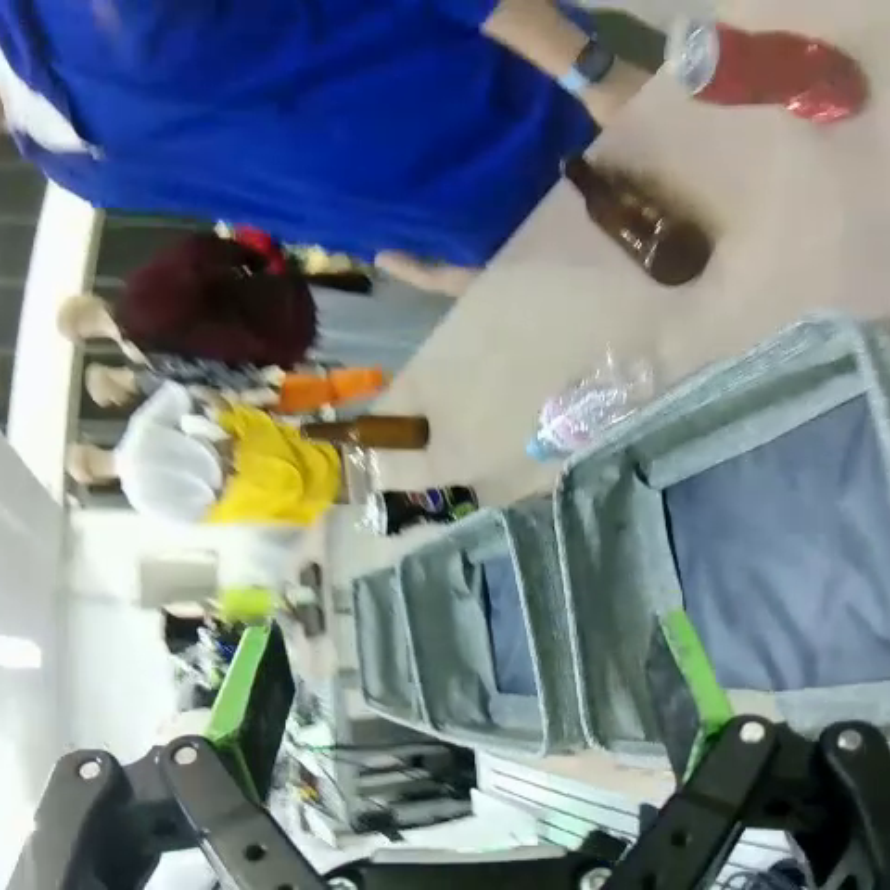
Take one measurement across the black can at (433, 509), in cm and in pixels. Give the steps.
Actual span ≈ 13.8 cm
Edges: (365, 514), (476, 507)
Apparent span = √((476 − 365)² + (514 − 507)²) = 111 px
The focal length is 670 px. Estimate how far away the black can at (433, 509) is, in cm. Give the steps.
Distance = focal length × actual span ÷ apparent span = 670 × 13.8 ÷ 111 = 83.3 cm
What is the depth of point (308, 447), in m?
2.637
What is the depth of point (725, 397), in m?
0.368
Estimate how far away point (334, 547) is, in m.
2.289
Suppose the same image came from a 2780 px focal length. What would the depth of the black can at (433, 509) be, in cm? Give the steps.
Distance = focal length × actual span ÷ apparent span = 2780 × 13.8 ÷ 111 = 345.6 cm
